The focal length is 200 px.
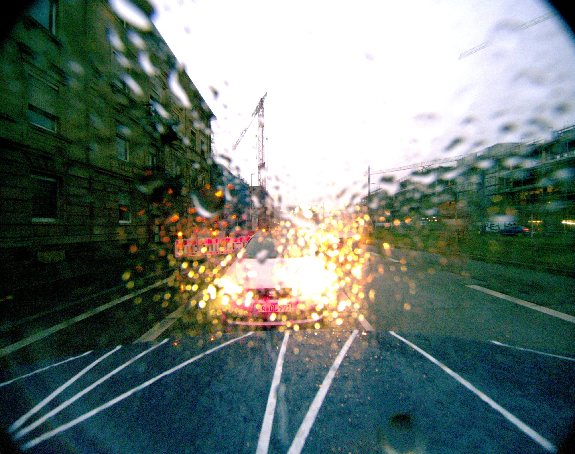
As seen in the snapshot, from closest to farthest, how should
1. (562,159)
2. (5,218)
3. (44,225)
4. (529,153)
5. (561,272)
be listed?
(561,272), (5,218), (44,225), (562,159), (529,153)

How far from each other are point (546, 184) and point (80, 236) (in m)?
60.6

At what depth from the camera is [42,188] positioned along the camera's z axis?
7.85m

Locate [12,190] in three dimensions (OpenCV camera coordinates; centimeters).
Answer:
(-941, -132, 688)

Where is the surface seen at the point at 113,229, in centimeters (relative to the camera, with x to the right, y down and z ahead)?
(-928, 3, 1069)

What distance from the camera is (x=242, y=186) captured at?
33.2m

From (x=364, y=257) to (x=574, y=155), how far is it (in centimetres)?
5030

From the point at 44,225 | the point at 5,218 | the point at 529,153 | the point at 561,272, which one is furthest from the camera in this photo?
the point at 529,153

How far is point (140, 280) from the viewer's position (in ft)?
22.5

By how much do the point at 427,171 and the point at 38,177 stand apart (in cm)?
8440

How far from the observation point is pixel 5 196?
6.69 meters

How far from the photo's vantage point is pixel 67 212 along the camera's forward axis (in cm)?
860

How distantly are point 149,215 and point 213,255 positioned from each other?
23.7 ft

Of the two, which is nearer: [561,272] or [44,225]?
[561,272]

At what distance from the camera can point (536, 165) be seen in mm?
37902

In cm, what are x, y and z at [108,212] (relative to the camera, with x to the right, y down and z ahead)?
(-932, -84, 1042)

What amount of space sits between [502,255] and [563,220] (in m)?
42.7

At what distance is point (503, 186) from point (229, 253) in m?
62.1

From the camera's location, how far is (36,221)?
7695 millimetres

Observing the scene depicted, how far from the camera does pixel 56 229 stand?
26.9ft

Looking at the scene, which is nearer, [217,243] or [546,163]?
[217,243]

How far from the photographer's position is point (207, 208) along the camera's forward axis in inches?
906

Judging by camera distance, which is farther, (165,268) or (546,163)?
(546,163)
